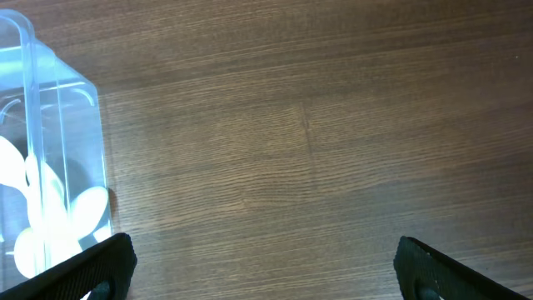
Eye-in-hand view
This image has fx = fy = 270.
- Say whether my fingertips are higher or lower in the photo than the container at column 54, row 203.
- lower
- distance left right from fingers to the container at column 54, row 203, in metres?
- 0.191 metres left
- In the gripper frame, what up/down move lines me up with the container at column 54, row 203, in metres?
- 0.074 metres down
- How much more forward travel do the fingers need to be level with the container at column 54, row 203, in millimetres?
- 127 millimetres
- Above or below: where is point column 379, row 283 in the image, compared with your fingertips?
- below
